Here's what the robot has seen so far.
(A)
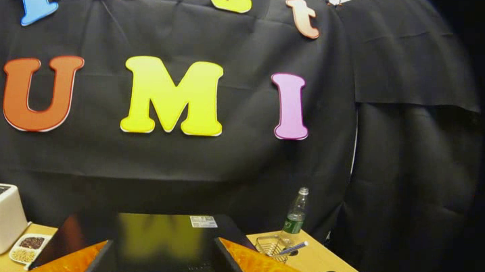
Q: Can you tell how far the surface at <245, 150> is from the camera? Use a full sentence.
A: The depth of the surface at <245, 150> is 0.71 m.
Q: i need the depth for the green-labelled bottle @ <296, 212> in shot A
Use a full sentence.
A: The depth of the green-labelled bottle @ <296, 212> in shot A is 0.55 m.
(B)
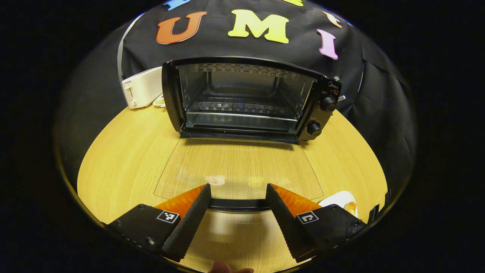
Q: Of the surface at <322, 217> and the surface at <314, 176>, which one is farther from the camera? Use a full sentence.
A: In terms of distance to the camera, between the surface at <314, 176> and the surface at <322, 217> the larger belongs to the surface at <314, 176>.
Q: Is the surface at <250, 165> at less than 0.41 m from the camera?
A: yep
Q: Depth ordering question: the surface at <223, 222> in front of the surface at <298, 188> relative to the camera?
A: yep
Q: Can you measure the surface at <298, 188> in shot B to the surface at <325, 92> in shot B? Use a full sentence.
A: A string stretched from the surface at <298, 188> in shot B to the surface at <325, 92> in shot B would measure 0.19 m.
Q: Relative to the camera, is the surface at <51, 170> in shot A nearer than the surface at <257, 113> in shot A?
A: yep
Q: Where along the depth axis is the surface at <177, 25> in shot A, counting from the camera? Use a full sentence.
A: The estimated depth of the surface at <177, 25> in shot A from the camera is 0.63 m.
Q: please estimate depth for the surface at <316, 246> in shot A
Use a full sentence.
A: From the lens, the surface at <316, 246> in shot A is about 0.54 m away.
